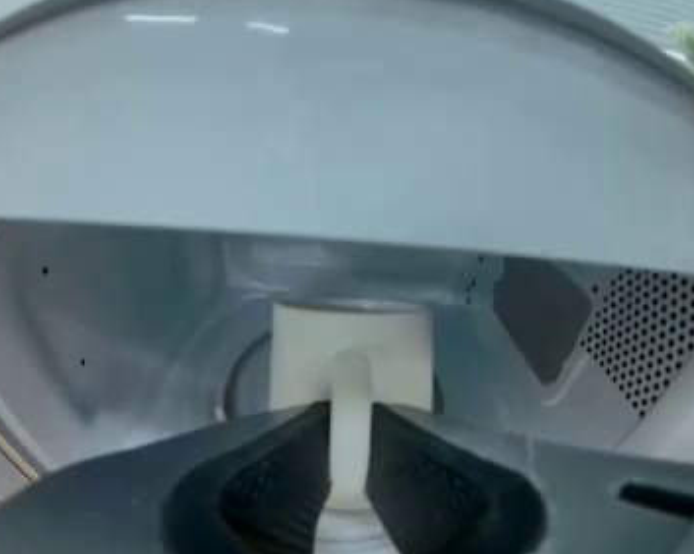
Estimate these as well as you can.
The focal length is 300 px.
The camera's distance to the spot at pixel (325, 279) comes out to 34.6 cm.
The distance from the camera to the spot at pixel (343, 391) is 10.8 cm.
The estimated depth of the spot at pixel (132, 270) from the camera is 19.9 cm.
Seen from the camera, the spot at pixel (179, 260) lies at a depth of 26.7 cm.
